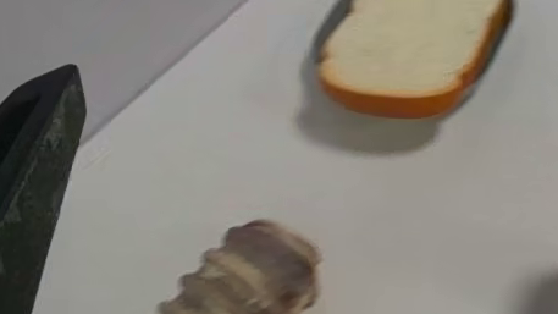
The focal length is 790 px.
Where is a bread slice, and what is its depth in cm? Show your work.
Location: (401, 58)
Edges: (323, 48), (486, 55)
Span in the image = sqrt((486 - 323)^2 + (55 - 48)^2) = 163 px
True span: about 10.9 cm
Distance = focal length * true span / span in the image = 790 * 10.9 / 163 = 52.8 cm
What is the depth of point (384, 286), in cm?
46.2
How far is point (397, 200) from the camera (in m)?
0.500
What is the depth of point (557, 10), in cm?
57.8
